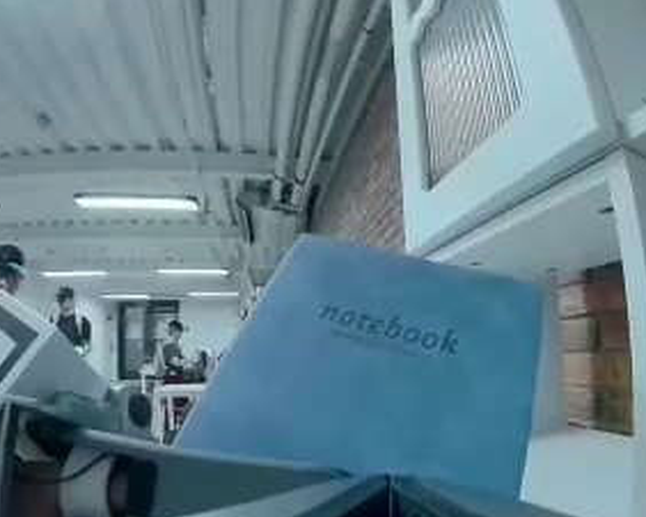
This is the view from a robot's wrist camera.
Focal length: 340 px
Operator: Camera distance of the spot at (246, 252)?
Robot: Approx. 3.50 m.
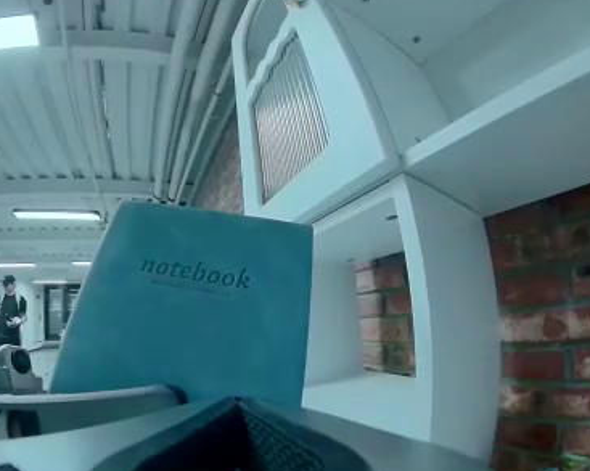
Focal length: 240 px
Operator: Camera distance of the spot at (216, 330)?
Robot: Approx. 0.11 m.
